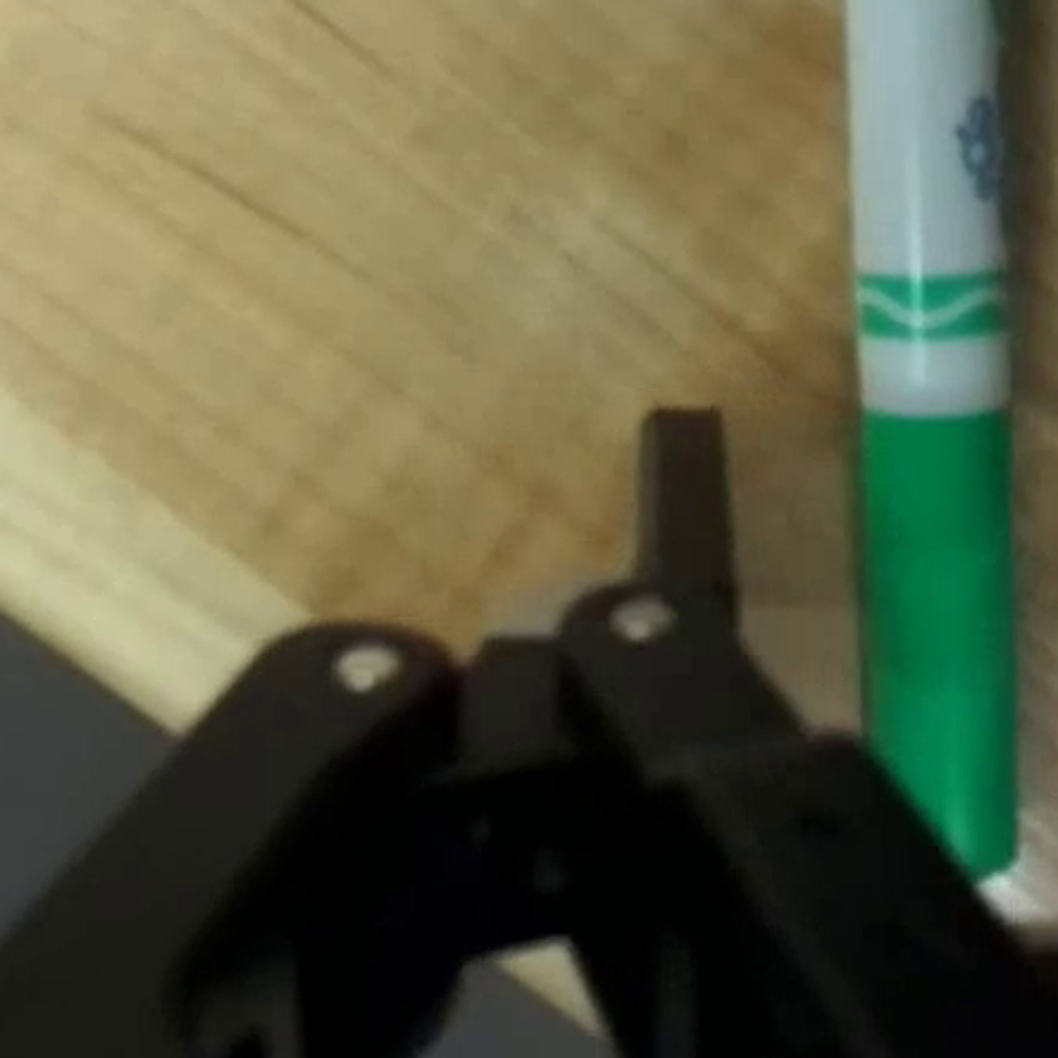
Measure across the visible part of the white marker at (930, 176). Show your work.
True span ≈ 1.5 cm
Opposite edges: (849, 179), (1011, 174)
Span in the image = sqrt((1011 - 849)^2 + (179 - 174)^2) = 162 px
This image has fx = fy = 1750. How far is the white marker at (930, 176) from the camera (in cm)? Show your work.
Depth = focal length * true span / span in the image = 1750 * 1.5 / 162 = 16.2 cm
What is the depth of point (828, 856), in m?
0.091
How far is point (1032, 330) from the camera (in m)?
0.178
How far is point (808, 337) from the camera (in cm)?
17.9
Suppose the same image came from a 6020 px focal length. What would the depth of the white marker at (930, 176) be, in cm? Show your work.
Depth = focal length * true span / span in the image = 6020 * 1.5 / 162 = 55.7 cm
